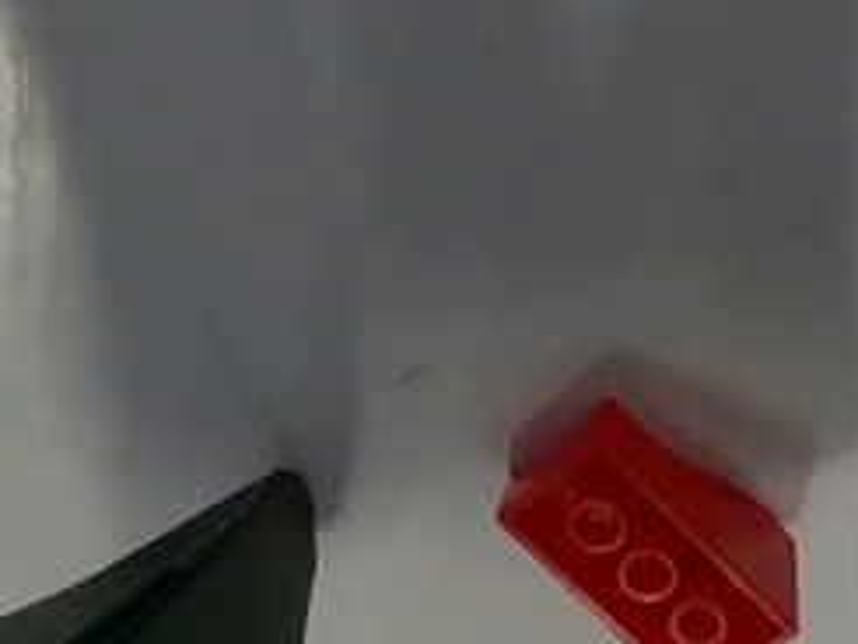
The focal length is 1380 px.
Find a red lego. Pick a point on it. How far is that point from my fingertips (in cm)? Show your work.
Where the fingertips would meet: pixel (585, 508), depth ~ 14.9 cm
Red lego: pixel (656, 544), depth ~ 14.6 cm
Forward = object depth - fingertip depth = 14.6 - 14.9 = -0.3 cm
Right of the fingertips ~ 0.8 cm
Down from the fingertips ~ 0.4 cm
Distance = sqrt(forward**2 + right**2 + down**2) = sqrt((-0.3)**2 + 0.8**2 + 0.4**2) = 0.9 cm
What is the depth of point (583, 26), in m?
0.120
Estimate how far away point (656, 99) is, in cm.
12.6
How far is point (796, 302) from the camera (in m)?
0.143
